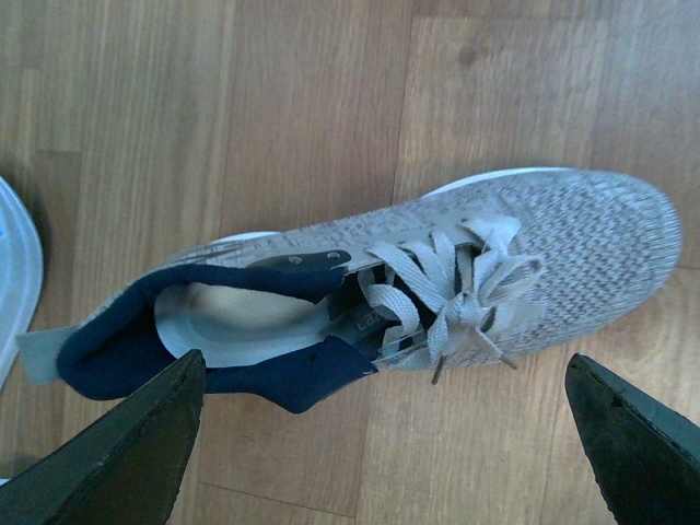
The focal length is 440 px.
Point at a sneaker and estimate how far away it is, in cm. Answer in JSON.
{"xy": [504, 265], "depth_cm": 15.4}
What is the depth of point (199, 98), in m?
0.270
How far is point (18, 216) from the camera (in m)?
0.276
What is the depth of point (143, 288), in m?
0.172
